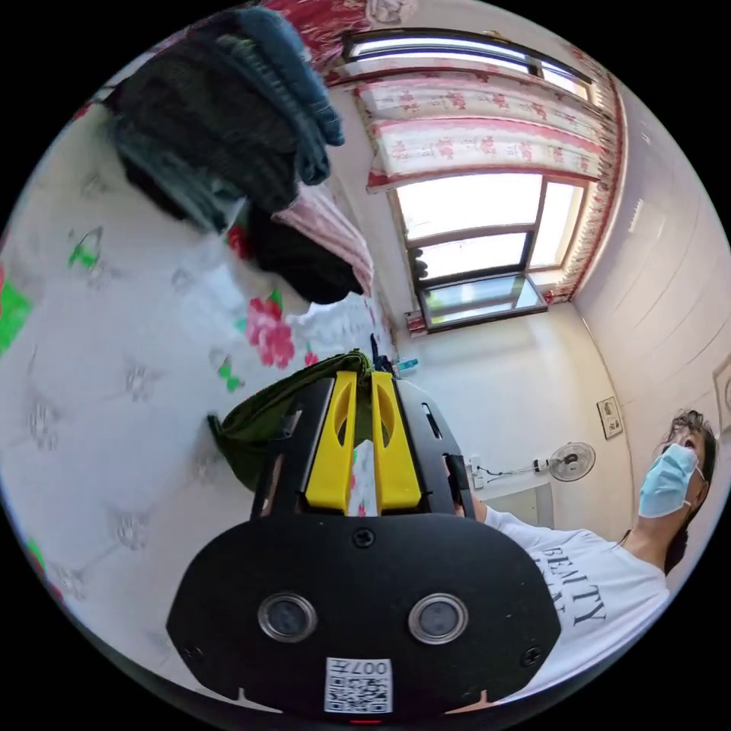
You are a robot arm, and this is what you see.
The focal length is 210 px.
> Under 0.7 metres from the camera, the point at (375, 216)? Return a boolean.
False
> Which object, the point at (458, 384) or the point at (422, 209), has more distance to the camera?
The point at (458, 384).
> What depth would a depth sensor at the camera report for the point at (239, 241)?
About 0.31 metres.
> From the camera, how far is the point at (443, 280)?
About 2.30 metres.
